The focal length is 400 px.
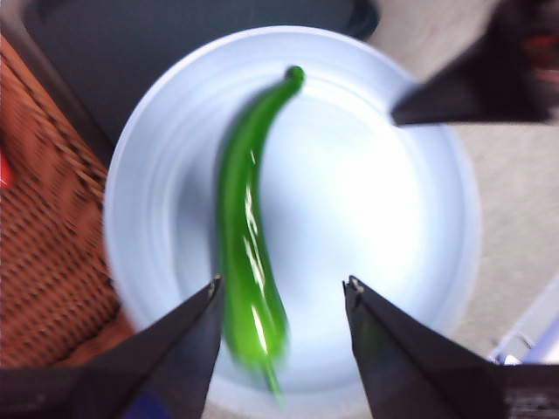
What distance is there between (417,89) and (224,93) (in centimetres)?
11.5

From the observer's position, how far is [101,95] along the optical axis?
0.296 metres

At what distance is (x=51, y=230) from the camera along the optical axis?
0.871ft

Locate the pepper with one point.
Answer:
(249,230)

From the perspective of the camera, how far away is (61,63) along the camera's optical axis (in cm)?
29.6

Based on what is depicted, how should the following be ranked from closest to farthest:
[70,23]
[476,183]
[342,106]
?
1. [342,106]
2. [70,23]
3. [476,183]

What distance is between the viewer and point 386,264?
28.8 cm

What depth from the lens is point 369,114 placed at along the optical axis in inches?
11.21

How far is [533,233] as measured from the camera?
0.366m

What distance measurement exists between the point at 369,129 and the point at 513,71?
116 millimetres

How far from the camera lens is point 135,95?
30.2 cm

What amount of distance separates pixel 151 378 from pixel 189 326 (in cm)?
2.0

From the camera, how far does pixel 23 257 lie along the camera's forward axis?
0.258 metres

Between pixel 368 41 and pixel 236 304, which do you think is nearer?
pixel 236 304

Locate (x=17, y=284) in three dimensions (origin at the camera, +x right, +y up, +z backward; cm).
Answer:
(-17.1, -4.7, -25.4)

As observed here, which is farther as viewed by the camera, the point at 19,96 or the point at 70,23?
the point at 70,23

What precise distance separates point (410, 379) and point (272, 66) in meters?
0.215

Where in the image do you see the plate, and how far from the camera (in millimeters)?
(393,219), 294 millimeters

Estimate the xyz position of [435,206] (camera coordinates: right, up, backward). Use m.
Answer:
(0.116, 0.003, -0.309)
